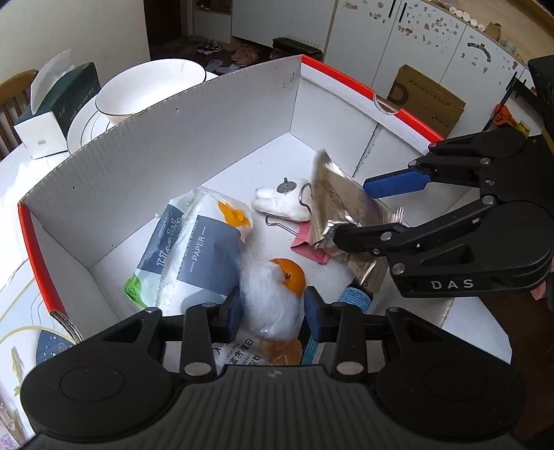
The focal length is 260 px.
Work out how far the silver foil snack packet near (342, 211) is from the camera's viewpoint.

About 176mm.

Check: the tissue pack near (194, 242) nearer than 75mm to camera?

Nope.

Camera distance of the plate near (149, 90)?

About 229mm.

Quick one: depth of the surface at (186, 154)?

About 207mm.

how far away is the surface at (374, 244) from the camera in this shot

About 143mm.

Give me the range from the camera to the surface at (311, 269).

About 219mm.

